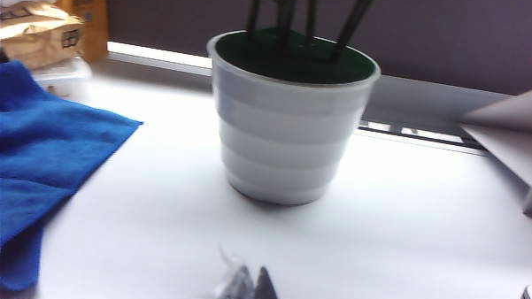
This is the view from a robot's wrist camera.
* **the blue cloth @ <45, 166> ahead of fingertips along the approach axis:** 241 mm
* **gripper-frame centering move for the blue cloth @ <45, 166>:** left: 221 mm, then down: 139 mm
